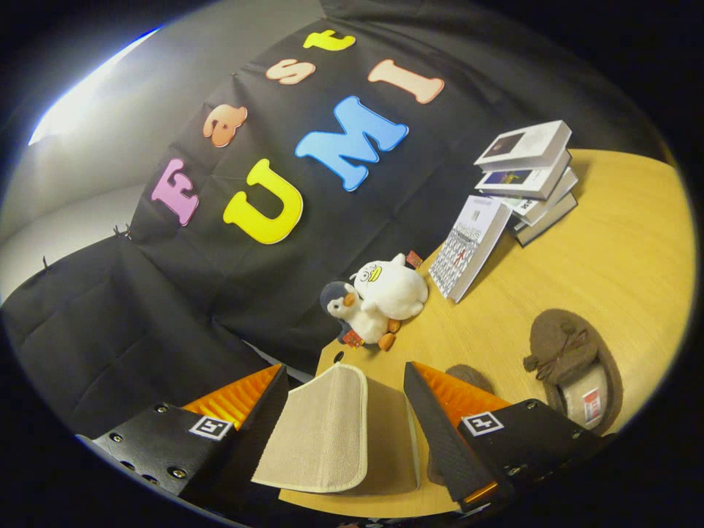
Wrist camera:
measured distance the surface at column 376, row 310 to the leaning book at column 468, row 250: 28.4 cm
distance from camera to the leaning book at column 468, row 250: 47.5 cm
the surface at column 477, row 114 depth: 66.3 cm
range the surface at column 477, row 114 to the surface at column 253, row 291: 128.9 cm
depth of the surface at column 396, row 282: 58.7 cm
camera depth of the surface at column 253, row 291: 100.6 cm
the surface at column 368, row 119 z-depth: 74.7 cm
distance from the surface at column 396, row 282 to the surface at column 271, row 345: 81.4 cm
